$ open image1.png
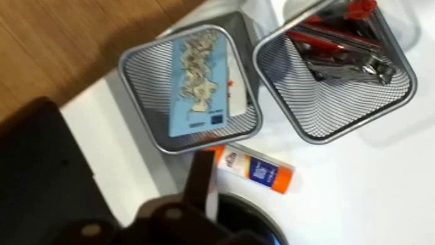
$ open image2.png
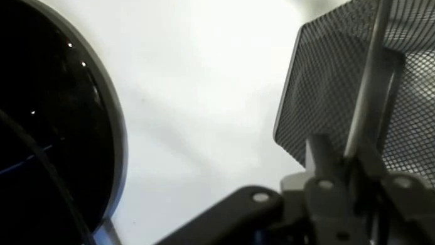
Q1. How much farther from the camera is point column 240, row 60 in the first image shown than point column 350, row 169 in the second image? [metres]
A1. 0.218

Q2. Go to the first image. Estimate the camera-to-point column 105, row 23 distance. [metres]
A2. 1.297

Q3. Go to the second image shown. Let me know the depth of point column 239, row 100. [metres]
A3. 0.305

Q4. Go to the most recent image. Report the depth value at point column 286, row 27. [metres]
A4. 0.287

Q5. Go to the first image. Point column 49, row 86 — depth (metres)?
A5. 1.418

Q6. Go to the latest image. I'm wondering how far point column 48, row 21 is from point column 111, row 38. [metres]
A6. 0.043

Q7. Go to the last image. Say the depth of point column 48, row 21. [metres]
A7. 0.321

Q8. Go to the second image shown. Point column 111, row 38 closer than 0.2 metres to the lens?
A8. No

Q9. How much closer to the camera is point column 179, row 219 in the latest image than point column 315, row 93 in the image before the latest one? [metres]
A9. 0.113

